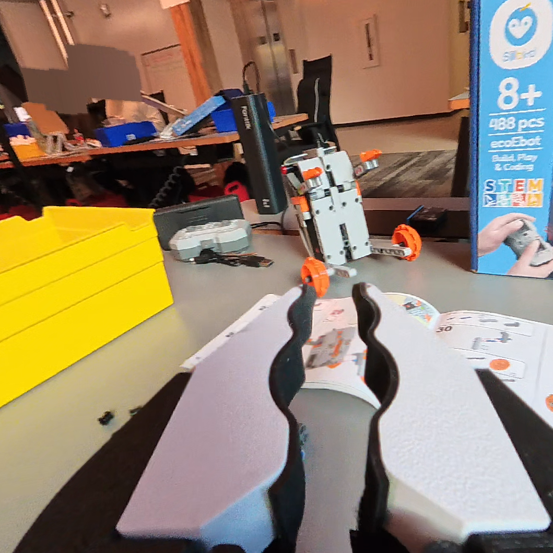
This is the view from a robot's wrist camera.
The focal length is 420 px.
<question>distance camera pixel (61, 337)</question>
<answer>39.6 centimetres</answer>
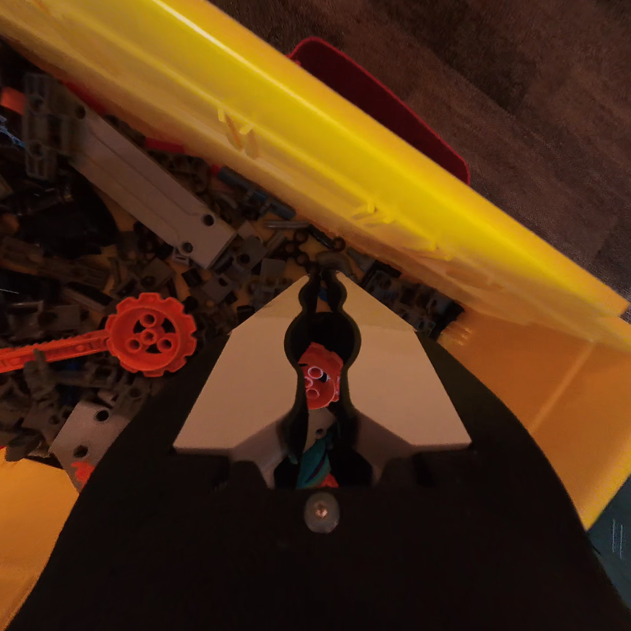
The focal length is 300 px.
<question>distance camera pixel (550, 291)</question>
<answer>8.1 centimetres</answer>
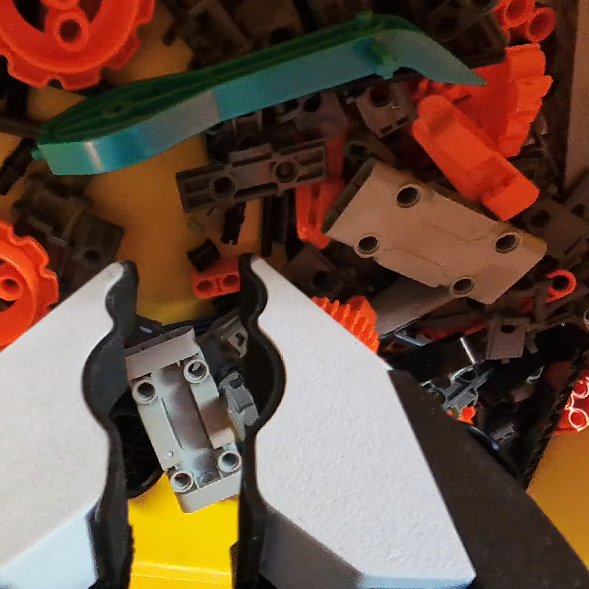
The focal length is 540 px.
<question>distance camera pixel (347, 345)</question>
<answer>10.4 centimetres</answer>
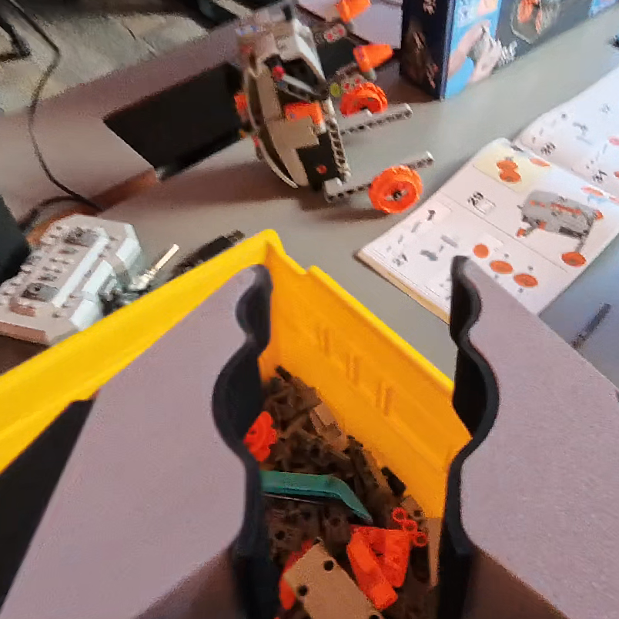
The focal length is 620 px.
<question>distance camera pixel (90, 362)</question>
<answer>29.4 centimetres</answer>
